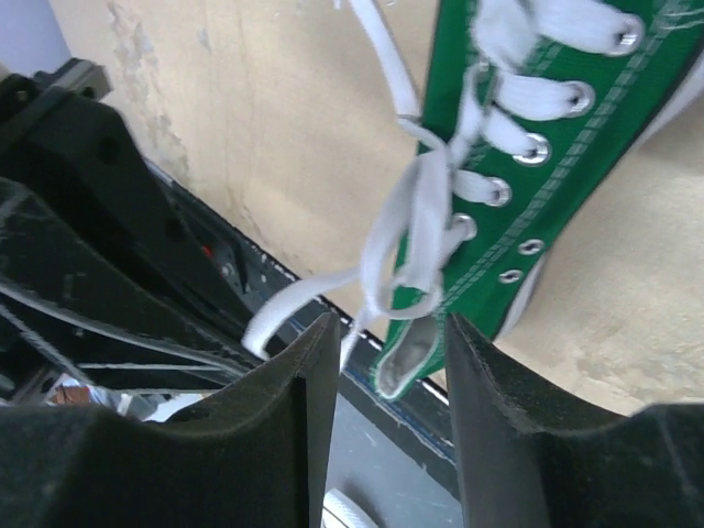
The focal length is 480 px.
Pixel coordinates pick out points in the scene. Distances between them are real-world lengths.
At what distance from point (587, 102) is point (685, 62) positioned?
0.025 metres

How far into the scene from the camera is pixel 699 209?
15.2 centimetres

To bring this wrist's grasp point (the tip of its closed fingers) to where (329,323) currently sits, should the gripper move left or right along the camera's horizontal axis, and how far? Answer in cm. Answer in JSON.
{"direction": "left", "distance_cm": 1.8}

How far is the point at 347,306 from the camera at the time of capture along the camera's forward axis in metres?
0.382

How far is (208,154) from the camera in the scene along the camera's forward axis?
440 millimetres

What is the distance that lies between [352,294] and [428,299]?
0.687 feet

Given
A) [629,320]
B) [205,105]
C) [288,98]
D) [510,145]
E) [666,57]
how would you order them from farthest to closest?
1. [205,105]
2. [288,98]
3. [629,320]
4. [510,145]
5. [666,57]

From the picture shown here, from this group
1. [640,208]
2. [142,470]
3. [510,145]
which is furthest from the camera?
[640,208]

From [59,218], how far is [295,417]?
8.4cm

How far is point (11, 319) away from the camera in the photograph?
0.453 ft

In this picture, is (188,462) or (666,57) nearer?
(188,462)

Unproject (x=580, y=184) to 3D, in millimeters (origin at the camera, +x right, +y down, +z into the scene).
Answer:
(68, -24, 137)

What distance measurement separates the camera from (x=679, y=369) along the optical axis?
0.186 metres

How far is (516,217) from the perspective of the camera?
14.4 centimetres

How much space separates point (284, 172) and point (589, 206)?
22.7cm

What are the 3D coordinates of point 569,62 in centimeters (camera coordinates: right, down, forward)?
(5.3, -4.9, 11.3)

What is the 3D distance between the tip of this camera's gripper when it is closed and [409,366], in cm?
6.9

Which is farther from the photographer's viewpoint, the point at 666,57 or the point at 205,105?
the point at 205,105

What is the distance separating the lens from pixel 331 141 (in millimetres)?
292

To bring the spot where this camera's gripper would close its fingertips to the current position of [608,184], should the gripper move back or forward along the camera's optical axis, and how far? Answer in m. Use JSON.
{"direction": "forward", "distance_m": 0.023}

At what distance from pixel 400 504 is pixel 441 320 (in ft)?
1.284

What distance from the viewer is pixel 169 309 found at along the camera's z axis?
0.153 metres

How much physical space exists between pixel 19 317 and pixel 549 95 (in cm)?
15.2

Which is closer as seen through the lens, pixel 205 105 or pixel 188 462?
pixel 188 462

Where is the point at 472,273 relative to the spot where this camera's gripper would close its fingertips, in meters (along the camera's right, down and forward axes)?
(0.029, -0.015, 0.012)

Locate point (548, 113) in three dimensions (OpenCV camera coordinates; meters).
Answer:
(0.050, -0.039, 0.119)

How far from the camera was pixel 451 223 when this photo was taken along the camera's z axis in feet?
0.485
